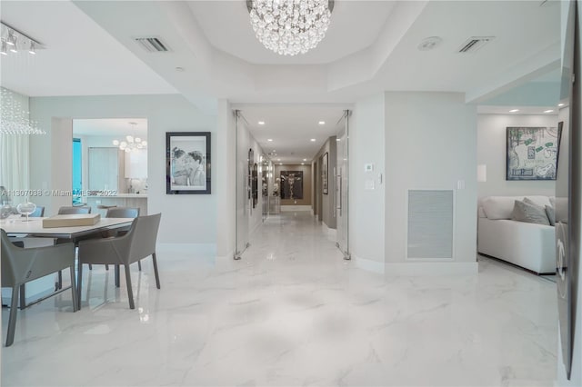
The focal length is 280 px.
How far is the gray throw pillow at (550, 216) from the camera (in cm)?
406.6
